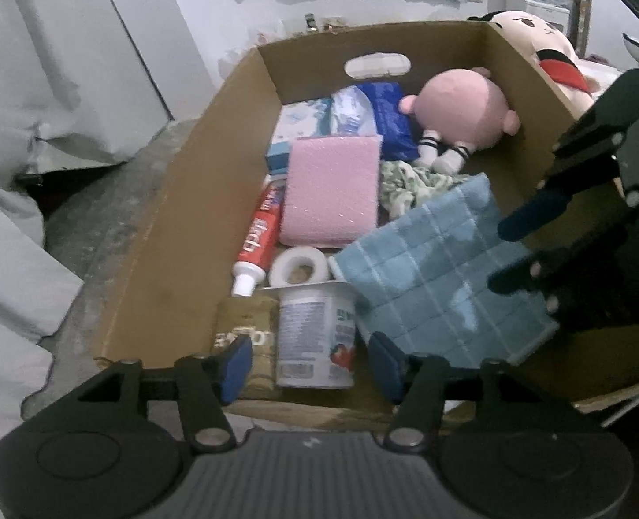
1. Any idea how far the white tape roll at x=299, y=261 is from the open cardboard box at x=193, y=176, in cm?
around 10.7 cm
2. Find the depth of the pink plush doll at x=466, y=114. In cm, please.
around 26.4 cm
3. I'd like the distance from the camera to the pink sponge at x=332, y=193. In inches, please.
around 10.6 in
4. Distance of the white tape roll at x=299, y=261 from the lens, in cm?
around 26.5 cm
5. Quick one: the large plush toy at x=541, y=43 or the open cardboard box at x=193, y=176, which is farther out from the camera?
the large plush toy
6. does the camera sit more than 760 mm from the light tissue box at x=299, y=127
no
